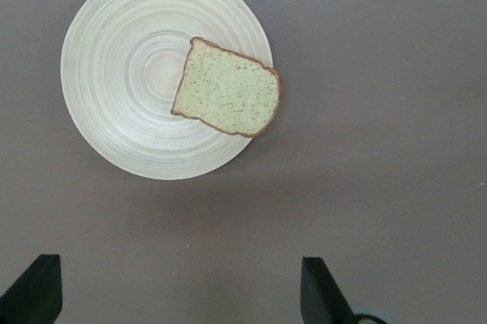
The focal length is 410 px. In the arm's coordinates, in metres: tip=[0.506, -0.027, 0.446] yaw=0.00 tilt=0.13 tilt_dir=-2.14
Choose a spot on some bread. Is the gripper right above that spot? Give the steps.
Bread: at (228, 90)
Going straight down, the gripper lands at: (222, 98)
Error right in the picture ≈ 0.008 m
Error up in the picture ≈ 0.010 m
Picture right, in the arm's axes = (cos(yaw), sin(yaw)) = (cos(0.00), sin(0.00)) = (1.000, 0.000)
Picture up, in the arm's axes = (-sin(yaw), cos(yaw)) = (0.000, 1.000)
Move = error right × picture right + error up × picture up = 0.008 × (1.000, 0.000) + 0.010 × (0.000, 1.000) = (0.008, 0.010) m
New position = tip + move = (0.506, -0.027) + (0.008, 0.010) = (0.514, -0.017) m
Length of the move = √(0.008² + 0.010²) = 0.013 m
Lined up (within 0.02 m)? 0.013 < 0.02, so yes
